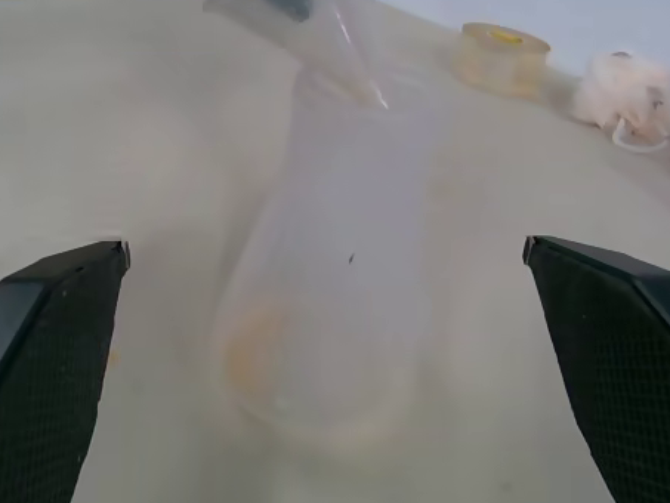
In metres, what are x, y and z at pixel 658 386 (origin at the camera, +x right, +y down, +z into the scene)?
(0.037, 0.015, 0.070)

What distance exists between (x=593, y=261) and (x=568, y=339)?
1.3 centimetres

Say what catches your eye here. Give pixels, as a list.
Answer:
- bottle (335, 293)

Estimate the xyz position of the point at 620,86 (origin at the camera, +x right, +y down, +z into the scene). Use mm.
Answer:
(293, -170, 610)

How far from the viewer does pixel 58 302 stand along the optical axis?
71 millimetres

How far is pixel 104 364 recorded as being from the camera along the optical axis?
0.290 feet

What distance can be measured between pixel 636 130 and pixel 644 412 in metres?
0.616

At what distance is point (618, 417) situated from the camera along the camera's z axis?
0.254 feet

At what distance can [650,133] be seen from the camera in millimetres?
605

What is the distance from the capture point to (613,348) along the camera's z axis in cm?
7.9

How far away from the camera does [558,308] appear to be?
95mm

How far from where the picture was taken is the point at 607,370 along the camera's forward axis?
80 millimetres

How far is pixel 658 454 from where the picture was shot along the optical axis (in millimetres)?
70
